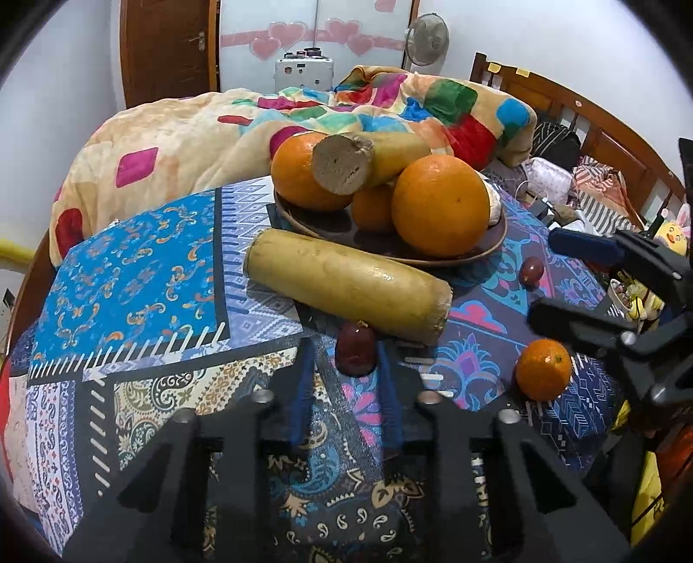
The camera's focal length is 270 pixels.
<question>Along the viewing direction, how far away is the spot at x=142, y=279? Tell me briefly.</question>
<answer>About 0.149 m.</answer>
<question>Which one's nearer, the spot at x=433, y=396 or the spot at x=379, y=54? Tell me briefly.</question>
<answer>The spot at x=433, y=396 is the nearer one.</answer>
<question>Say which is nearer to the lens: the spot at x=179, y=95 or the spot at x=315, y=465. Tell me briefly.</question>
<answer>The spot at x=315, y=465 is in front.</answer>
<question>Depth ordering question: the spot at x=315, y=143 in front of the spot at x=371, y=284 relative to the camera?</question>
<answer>No.</answer>
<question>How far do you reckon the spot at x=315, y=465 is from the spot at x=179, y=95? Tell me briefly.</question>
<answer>roughly 2.714 m</answer>
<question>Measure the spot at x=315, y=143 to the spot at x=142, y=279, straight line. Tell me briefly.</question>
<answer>That's roughly 0.154 m.</answer>
